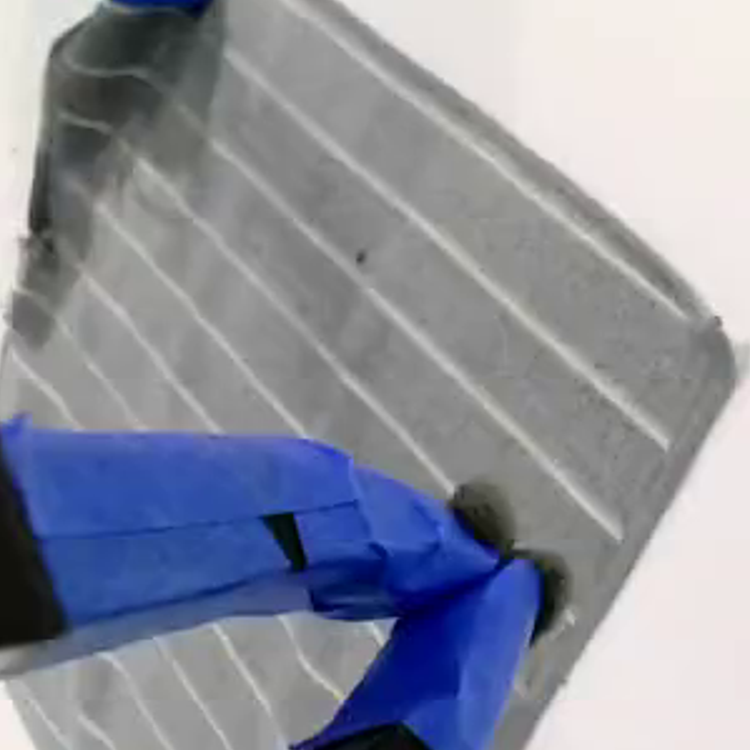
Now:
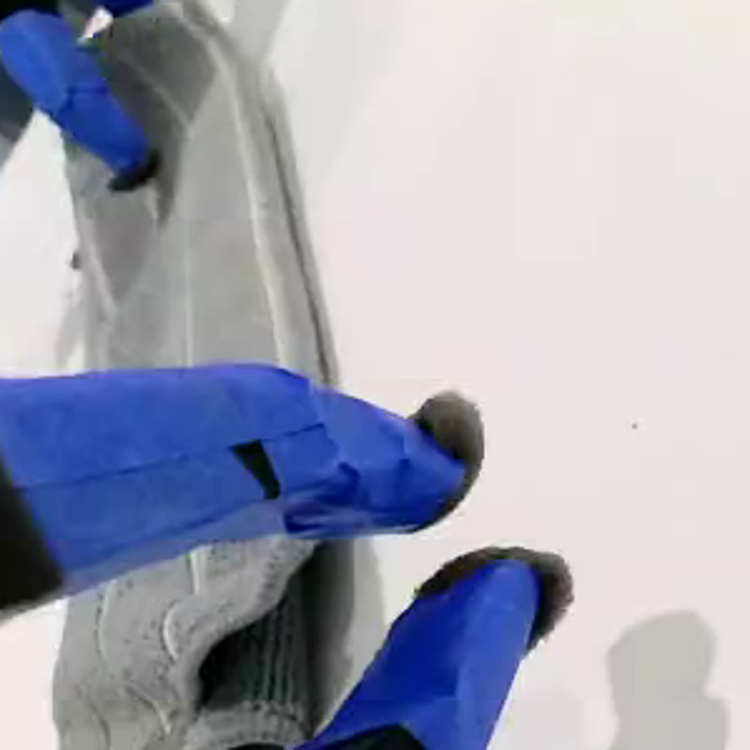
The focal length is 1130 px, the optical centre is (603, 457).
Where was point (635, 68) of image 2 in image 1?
out of view
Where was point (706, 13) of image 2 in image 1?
out of view
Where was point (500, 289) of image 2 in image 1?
out of view
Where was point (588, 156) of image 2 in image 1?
out of view
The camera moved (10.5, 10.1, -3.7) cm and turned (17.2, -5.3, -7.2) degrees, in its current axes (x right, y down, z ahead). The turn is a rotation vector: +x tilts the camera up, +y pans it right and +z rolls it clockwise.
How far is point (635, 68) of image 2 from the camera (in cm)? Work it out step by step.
In image 1: out of view, so can't triangulate
Depth ~ 22.4 cm
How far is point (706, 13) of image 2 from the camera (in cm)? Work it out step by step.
In image 1: out of view, so can't triangulate
Depth ~ 21.3 cm
